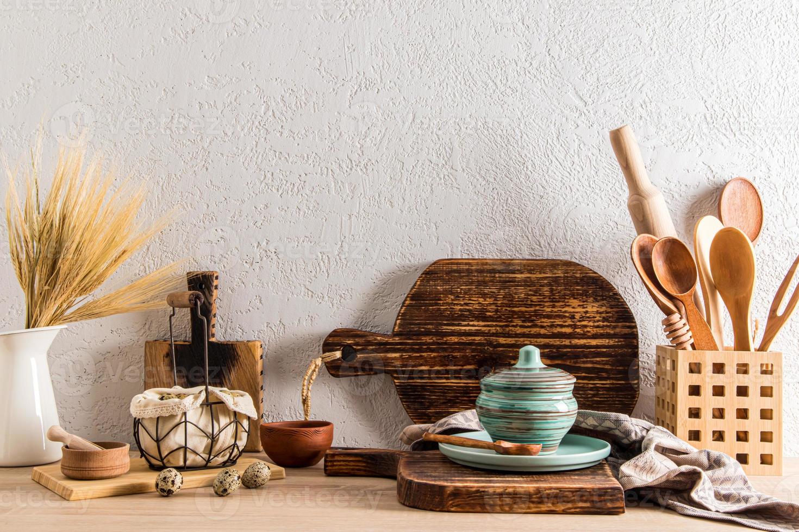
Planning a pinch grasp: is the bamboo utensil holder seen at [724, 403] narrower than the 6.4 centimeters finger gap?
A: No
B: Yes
A
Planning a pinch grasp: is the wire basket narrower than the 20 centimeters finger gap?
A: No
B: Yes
B
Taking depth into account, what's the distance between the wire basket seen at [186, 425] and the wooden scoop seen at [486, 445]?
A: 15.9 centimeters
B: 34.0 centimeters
B
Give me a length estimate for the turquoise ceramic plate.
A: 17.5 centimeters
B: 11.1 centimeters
A
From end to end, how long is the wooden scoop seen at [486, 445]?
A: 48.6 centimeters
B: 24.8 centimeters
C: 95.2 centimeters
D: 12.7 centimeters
D
